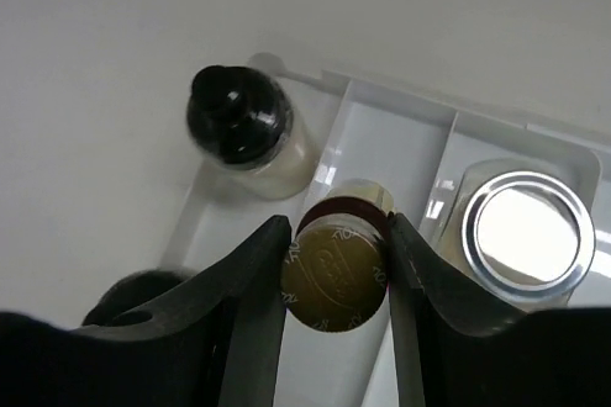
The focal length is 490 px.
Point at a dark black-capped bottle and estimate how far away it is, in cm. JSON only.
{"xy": [246, 123], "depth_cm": 25.9}
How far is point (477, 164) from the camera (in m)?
0.363
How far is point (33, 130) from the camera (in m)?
0.394
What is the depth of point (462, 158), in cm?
36.5
